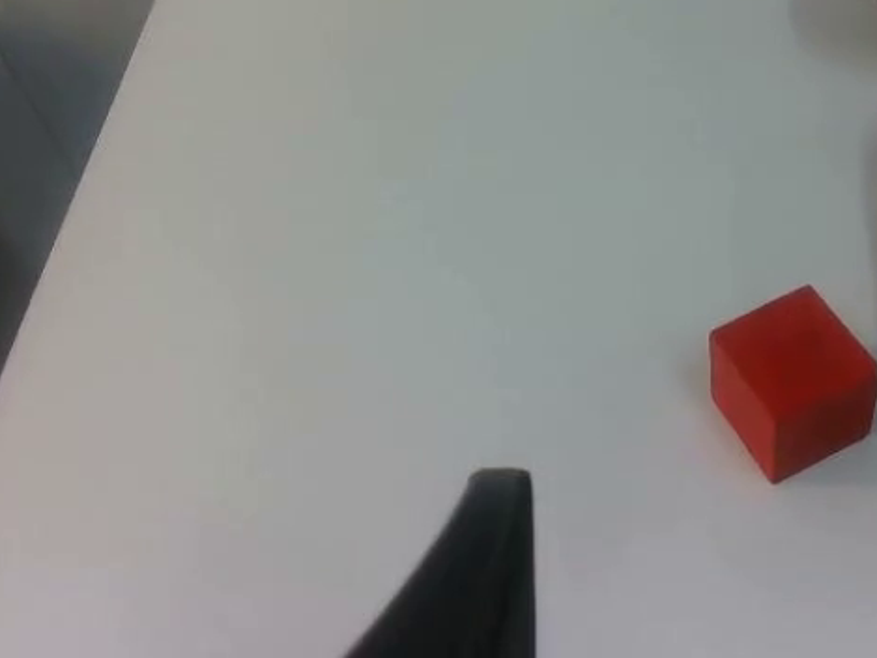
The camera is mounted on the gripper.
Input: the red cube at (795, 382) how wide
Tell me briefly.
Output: 65 mm wide.
